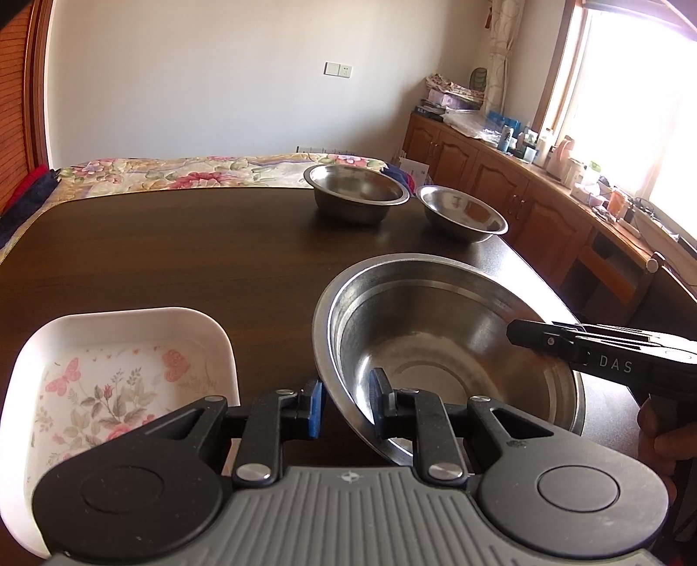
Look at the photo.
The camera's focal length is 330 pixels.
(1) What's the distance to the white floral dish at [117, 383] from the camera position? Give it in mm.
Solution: Approx. 152 mm.
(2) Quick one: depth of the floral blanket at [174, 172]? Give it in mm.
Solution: Approx. 1006 mm.
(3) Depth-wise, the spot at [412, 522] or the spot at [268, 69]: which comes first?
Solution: The spot at [412, 522].
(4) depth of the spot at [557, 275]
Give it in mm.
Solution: Approx. 1138 mm.
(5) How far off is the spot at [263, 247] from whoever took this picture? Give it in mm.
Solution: Approx. 308 mm.
